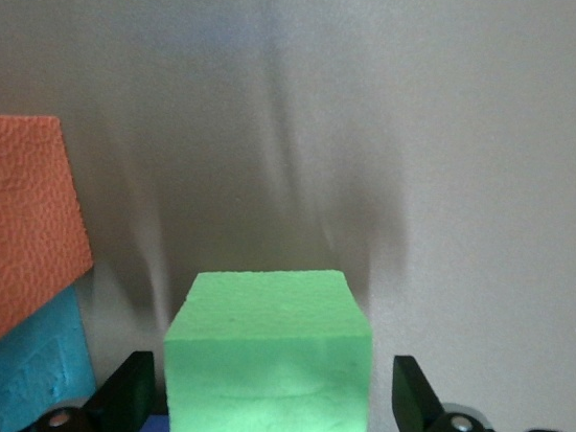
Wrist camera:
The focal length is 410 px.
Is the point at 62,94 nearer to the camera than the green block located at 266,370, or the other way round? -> the green block located at 266,370
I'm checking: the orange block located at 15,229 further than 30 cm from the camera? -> no
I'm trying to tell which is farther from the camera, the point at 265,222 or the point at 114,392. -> the point at 265,222
